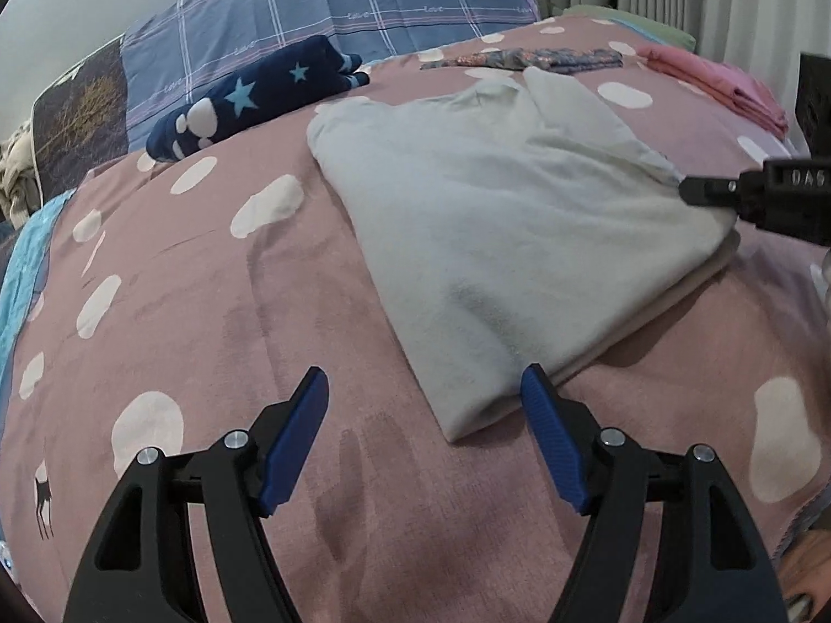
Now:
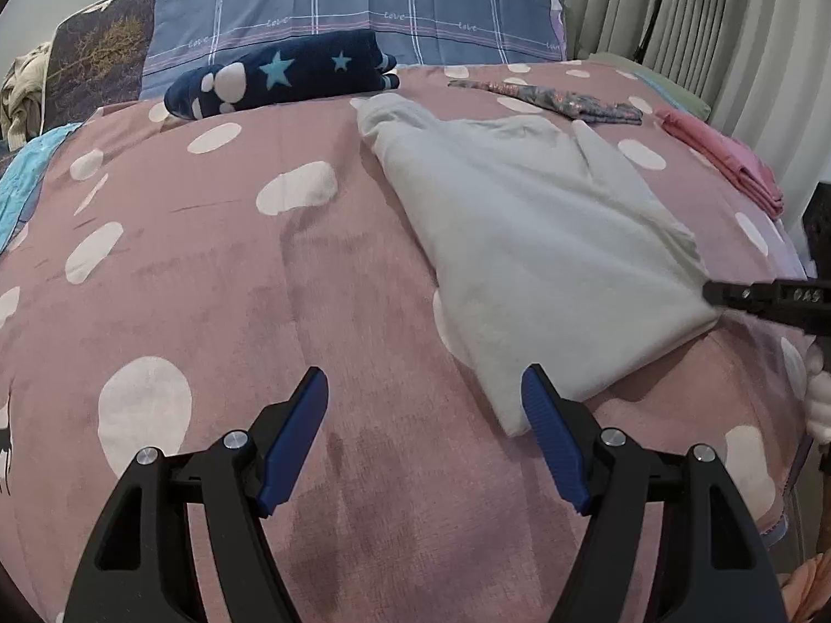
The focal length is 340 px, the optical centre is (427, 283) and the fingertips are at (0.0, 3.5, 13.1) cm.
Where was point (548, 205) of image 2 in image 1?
[507, 164]
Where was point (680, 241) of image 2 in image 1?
[655, 173]
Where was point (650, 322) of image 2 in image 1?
[641, 270]
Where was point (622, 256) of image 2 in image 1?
[594, 202]
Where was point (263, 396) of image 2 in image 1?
[239, 412]
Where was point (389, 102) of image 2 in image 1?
[344, 103]
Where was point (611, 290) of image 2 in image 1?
[585, 242]
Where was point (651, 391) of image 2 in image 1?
[656, 349]
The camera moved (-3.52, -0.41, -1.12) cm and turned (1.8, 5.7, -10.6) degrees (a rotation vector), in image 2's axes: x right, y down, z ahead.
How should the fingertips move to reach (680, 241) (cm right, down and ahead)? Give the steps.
Match in image 1: (655, 173)
Lens distortion: too large to triangulate
Estimated depth ≈ 20.2 cm
Right of the camera ≈ 19.0 cm
Down from the camera ≈ -3.2 cm
From the fingertips = (right, down, depth) - fingertips = (19.0, -3.2, 20.2) - (0.0, 3.5, 13.1) = (19.0, -6.7, 7.1) cm
Is that point where the fingertips would close? no
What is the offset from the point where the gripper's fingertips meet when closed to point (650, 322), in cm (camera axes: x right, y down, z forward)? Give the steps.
Match in image 1: (641, 270)
Lens distortion: too large to triangulate
Estimated depth ≈ 15.9 cm
Right of the camera ≈ 12.4 cm
Down from the camera ≈ 2.1 cm
From the fingertips = (right, down, depth) - fingertips = (12.4, 2.1, 15.9) - (0.0, 3.5, 13.1) = (12.4, -1.4, 2.8) cm
Is that point where the fingertips would close? no
